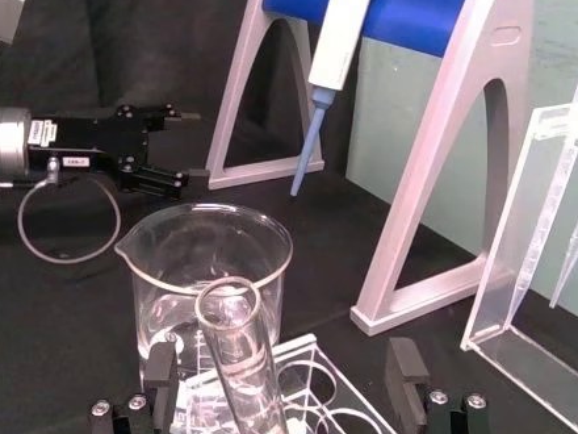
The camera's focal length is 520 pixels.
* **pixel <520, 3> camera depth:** 33.8 cm
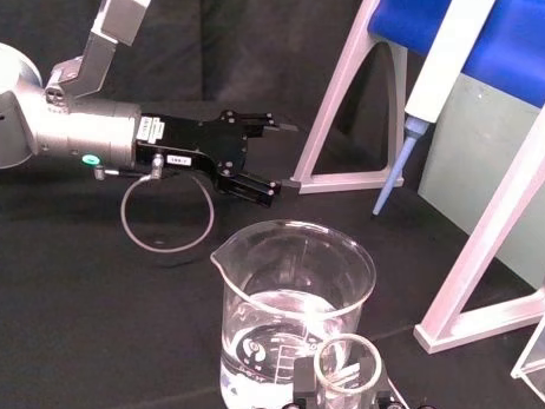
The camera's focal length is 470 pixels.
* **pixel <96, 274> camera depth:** 43.0 cm
